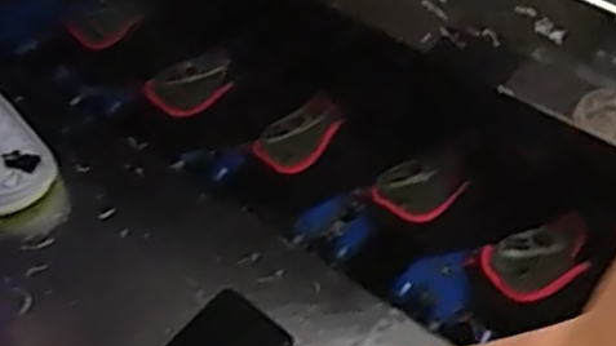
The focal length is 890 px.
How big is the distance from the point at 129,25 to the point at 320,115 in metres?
0.22

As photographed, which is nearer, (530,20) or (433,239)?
(530,20)

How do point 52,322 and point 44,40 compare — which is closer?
point 52,322

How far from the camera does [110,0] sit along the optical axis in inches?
32.68

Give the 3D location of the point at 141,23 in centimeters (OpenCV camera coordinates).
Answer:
(-15.5, -13.9, 83.6)

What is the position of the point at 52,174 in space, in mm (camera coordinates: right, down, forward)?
(-216, 1, 770)

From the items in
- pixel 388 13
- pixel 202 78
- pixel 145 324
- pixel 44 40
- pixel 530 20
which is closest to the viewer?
pixel 530 20

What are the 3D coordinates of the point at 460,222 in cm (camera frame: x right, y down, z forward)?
(12.7, 4.1, 73.3)

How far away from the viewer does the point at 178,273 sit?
2.311 feet

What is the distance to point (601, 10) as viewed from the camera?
1.226ft

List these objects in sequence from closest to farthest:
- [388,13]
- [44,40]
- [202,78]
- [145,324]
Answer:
1. [388,13]
2. [145,324]
3. [202,78]
4. [44,40]

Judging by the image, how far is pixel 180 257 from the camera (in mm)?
717

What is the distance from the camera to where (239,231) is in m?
0.72

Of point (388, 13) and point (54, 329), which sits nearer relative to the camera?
point (388, 13)

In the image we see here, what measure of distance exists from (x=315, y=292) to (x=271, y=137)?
0.446 ft

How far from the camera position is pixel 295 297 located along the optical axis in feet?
2.23

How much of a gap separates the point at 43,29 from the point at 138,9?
15.2 centimetres

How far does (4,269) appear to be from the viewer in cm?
73.4

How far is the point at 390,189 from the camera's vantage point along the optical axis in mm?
702

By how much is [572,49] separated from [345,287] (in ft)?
1.09

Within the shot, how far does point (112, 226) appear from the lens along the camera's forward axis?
74.6cm

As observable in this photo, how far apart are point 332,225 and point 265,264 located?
0.09 meters

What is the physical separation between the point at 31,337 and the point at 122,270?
8.1 cm
